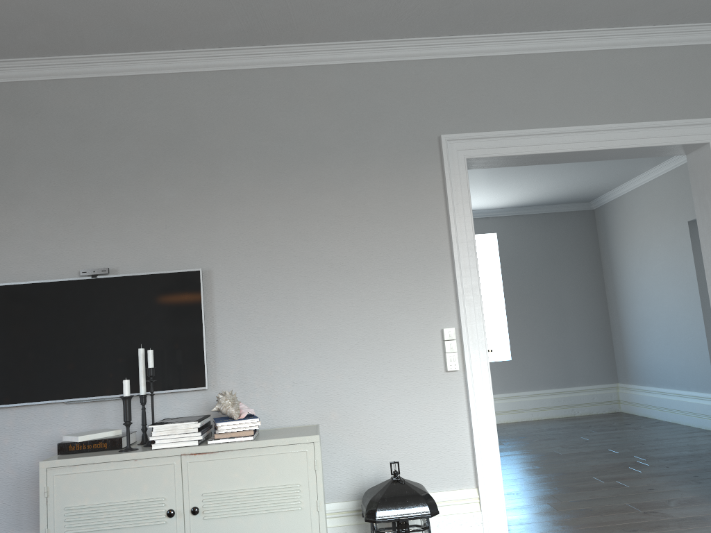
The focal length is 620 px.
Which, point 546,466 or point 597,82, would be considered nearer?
point 597,82

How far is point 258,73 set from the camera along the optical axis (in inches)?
132

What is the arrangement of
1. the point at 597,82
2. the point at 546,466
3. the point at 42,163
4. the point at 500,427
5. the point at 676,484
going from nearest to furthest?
the point at 42,163 → the point at 597,82 → the point at 676,484 → the point at 546,466 → the point at 500,427

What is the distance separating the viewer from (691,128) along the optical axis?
3428 mm

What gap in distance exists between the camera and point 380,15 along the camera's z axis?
10.1 feet

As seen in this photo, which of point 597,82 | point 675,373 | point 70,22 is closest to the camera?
point 70,22

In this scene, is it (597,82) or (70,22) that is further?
(597,82)

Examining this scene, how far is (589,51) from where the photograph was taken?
3479mm

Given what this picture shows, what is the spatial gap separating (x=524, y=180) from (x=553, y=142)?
344 centimetres

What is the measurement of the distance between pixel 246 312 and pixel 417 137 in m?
1.31

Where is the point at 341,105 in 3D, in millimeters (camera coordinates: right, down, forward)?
(-74, -857, 3350)

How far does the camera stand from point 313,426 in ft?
9.57

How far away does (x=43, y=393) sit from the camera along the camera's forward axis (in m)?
3.01

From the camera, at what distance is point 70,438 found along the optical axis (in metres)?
2.71

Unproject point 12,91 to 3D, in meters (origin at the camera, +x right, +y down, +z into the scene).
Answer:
(-1.81, -0.90, 3.25)

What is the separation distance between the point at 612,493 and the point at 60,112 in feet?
13.5

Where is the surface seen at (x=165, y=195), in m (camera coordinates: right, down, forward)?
(-1.00, -0.35, 3.23)

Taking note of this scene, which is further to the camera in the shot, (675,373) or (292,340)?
(675,373)

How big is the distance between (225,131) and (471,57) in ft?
4.65

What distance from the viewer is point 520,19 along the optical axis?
324 centimetres

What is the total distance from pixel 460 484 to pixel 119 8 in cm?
281

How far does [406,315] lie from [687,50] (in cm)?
223

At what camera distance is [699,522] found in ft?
11.0
